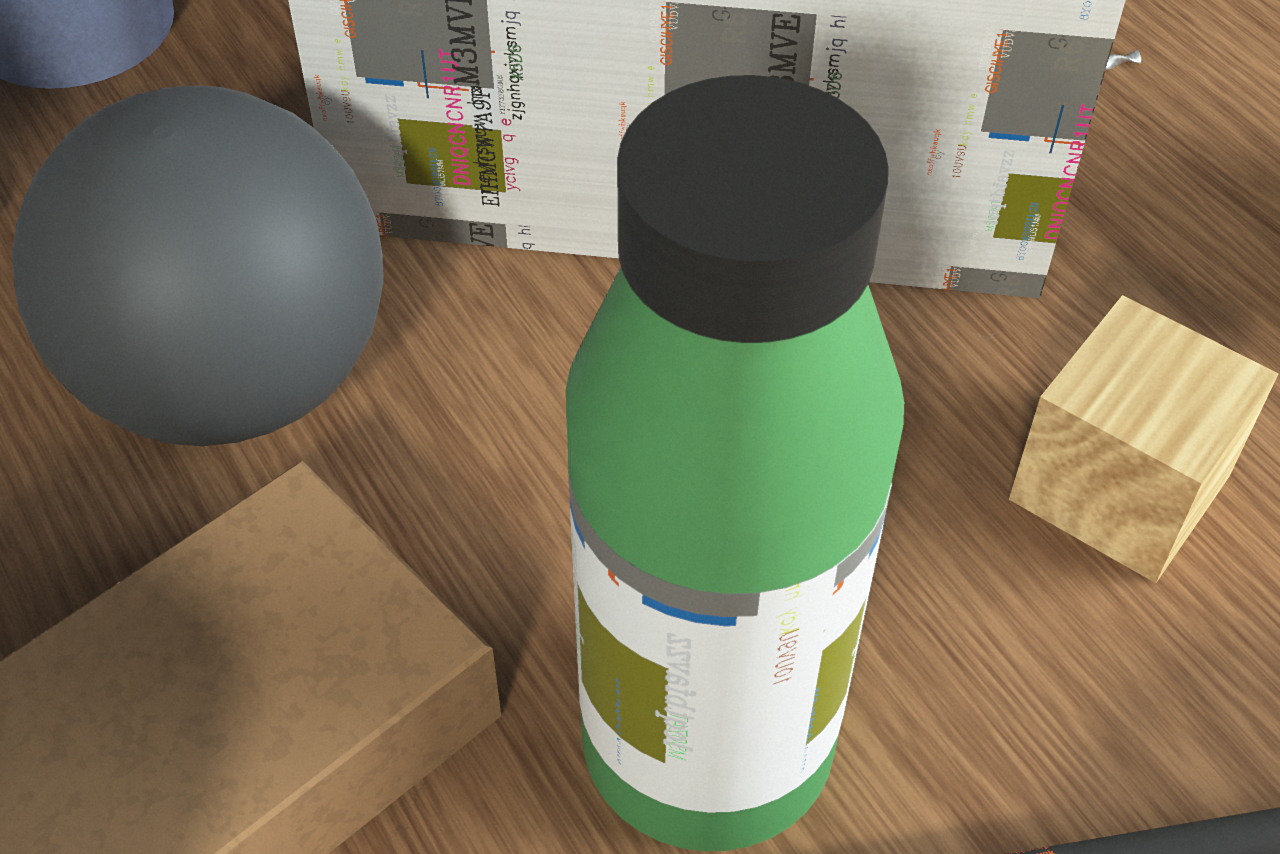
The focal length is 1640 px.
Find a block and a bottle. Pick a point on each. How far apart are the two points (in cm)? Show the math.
Block: pixel (1139, 436), depth ≈ 28.7 cm
Bottle: pixel (730, 459), depth ≈ 19.4 cm
Difference across the image ≈ 7.6 cm
Depth difference = 28.7 - 19.4 = 9.3 cm
Total distance = √(difference across the image² + depth difference²) = √(7.6² + 9.3²) = 12.0 cm
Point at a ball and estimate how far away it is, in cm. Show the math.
Pixel: (197, 265)
Edges: (14, 282), (381, 249)
Size in pixels = √((381 - 14)² + (282 - 249)²) = 368 px
True size ≈ 6.4 cm
Depth = focal length · true size / size in pixels = 1640 · 6.4 / 368 = 28.5 cm
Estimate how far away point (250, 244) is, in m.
0.278
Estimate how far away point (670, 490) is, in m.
0.198
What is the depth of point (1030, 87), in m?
0.306
